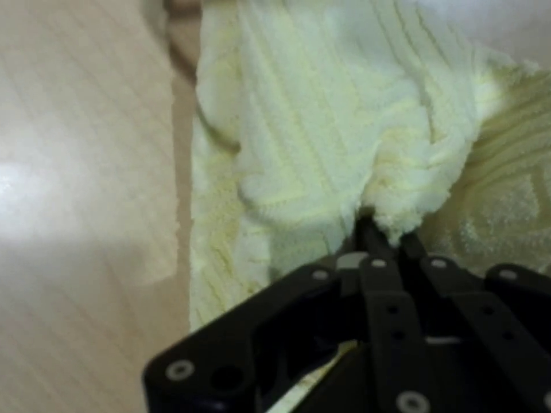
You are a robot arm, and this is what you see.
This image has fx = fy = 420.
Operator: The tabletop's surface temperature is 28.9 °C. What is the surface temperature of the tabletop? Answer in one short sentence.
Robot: The tabletop's surface temperature is 28.9 °C.
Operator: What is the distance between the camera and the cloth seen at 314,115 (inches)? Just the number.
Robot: 6.2
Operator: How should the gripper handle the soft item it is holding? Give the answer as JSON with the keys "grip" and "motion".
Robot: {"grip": "pinch a fold firmly enough that it doesn't slip", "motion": "lift slowly and avoid snagging or dragging it"}
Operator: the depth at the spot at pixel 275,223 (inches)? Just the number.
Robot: 6.1
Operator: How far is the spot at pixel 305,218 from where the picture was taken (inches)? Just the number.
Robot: 6.1
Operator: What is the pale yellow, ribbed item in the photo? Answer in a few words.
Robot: A cloth or towel
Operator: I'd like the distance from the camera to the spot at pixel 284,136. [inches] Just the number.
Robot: 6.1
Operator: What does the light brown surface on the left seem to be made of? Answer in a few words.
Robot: Wood or wood-look laminate
